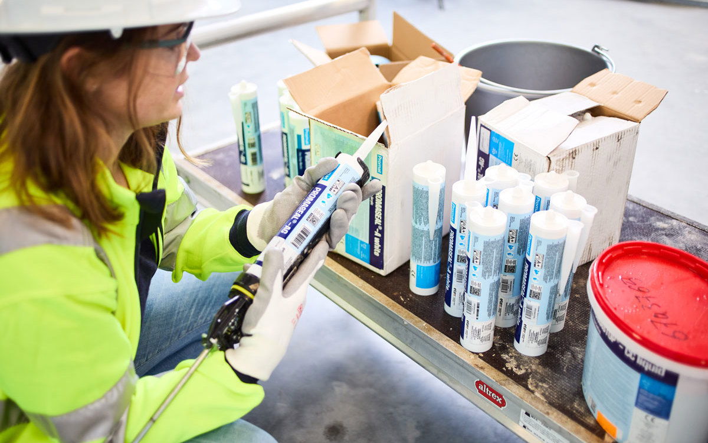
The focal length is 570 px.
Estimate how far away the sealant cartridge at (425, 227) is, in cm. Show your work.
Endpoints: (429, 160), (425, 295)
Actual size ≈ 27.5 cm
Size in the image = √((429 - 425)² + (295 - 160)²) = 135 px
Distance = focal length · actual size / size in the image = 570 · 27.5 / 135 = 116.1 cm
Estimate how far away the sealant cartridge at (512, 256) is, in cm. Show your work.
Endpoints: (519, 185), (498, 327)
Actual size ≈ 26.6 cm
Size in the image = √((519 - 498)² + (327 - 185)²) = 144 px
Distance = focal length · actual size / size in the image = 570 · 26.6 / 144 = 105.3 cm
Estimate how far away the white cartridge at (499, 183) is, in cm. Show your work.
Endpoints: (517, 170), (486, 205)
Actual size ≈ 9.0 cm
Size in the image = √((517 - 486)² + (205 - 170)²) = 47 px
Distance = focal length · actual size / size in the image = 570 · 9.0 / 47 = 109.1 cm
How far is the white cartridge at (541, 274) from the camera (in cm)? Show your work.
Endpoints: (552, 211), (525, 355)
Actual size ≈ 25.3 cm
Size in the image = √((552 - 525)² + (355 - 211)²) = 147 px
Distance = focal length · actual size / size in the image = 570 · 25.3 / 147 = 98.1 cm
